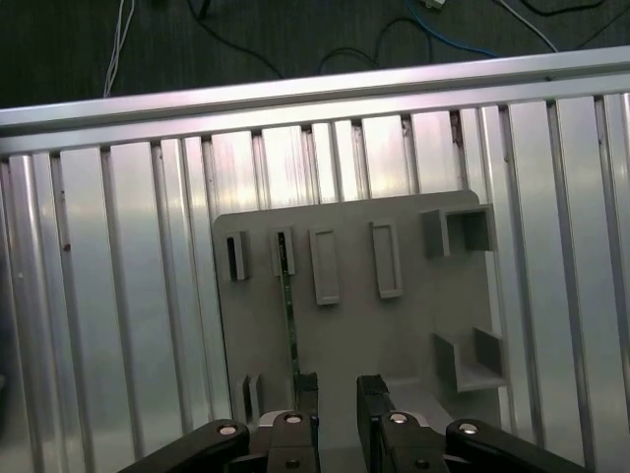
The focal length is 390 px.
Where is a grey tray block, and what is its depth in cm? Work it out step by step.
Position in the image: (366, 334)
Opposite edges: (225, 346), (490, 319)
Apparent size = √((490 - 225)² + (346 - 319)²) = 266 px
Physical size ≈ 20.6 cm
Depth = focal length · physical size / apparent size = 390 · 20.6 / 266 = 30.2 cm
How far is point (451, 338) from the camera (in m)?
0.300
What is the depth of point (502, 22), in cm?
116.2
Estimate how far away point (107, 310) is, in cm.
30.1
